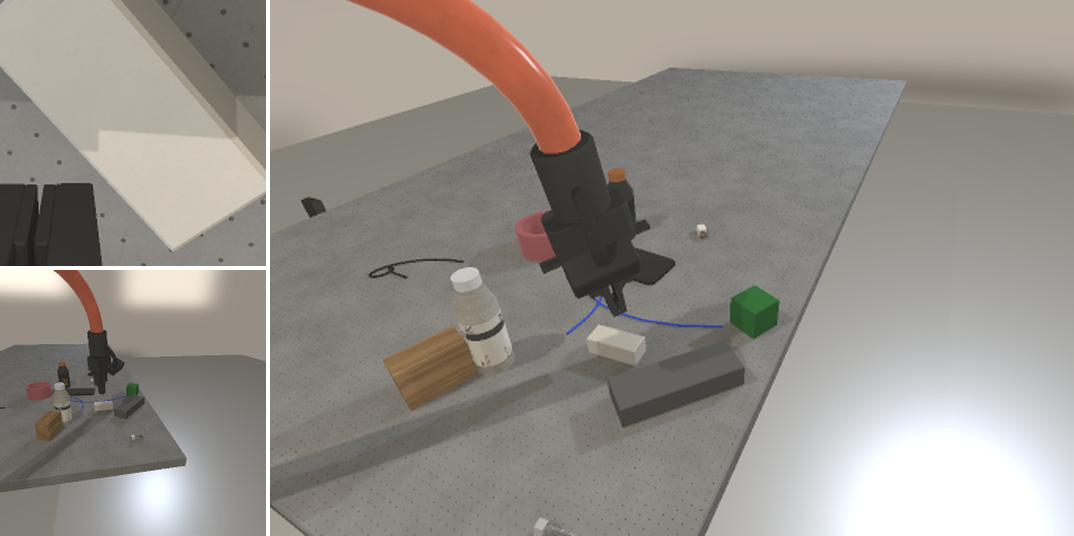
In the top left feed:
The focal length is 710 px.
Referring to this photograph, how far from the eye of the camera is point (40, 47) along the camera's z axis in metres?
0.146

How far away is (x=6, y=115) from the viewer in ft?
0.598

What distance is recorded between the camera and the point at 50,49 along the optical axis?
146 mm

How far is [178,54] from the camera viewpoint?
5.96 inches

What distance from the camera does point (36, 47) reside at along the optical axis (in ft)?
0.480
